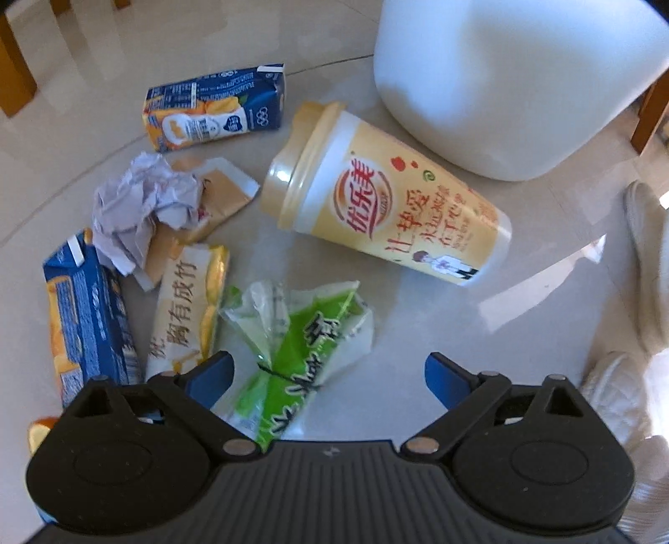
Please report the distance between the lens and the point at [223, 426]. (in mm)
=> 66 millimetres from the camera.
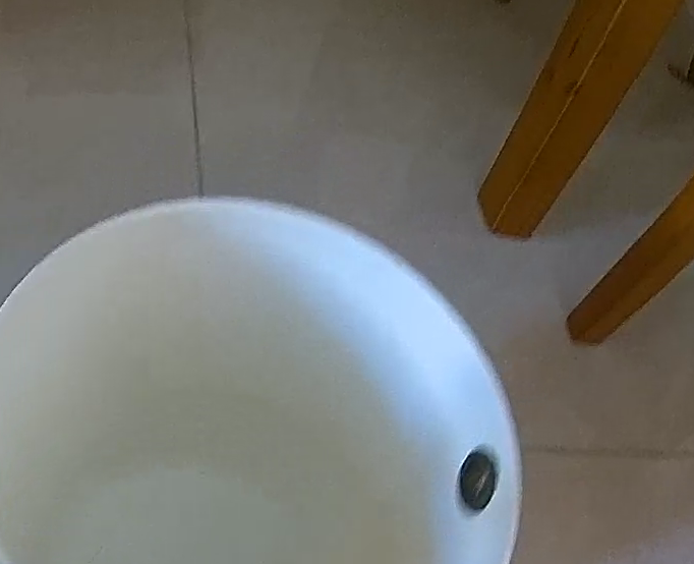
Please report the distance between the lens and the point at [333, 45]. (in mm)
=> 964 millimetres from the camera.
